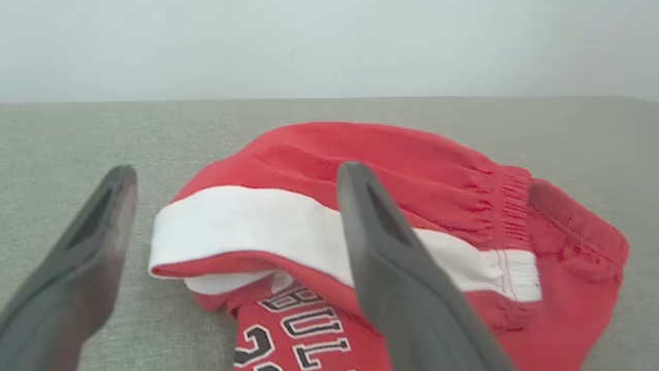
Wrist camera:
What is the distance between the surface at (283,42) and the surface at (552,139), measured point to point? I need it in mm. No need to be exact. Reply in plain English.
Straight-line distance, the surface at (283,42) to the surface at (552,139): 327 millimetres.

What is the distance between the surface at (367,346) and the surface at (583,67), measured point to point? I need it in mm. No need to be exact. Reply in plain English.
Straight-line distance, the surface at (367,346) to the surface at (583,67): 780 millimetres.

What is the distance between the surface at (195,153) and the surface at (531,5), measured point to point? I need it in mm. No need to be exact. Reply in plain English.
Straight-line distance, the surface at (195,153) to the surface at (531,5): 596 millimetres.

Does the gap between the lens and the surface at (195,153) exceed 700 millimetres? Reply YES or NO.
NO

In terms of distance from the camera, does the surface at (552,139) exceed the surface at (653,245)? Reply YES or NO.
YES

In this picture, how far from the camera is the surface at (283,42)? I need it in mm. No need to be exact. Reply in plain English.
The distance from the camera to the surface at (283,42) is 640 millimetres.

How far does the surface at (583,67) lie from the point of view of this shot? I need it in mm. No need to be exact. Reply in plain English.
The camera sees the surface at (583,67) at a depth of 854 millimetres.

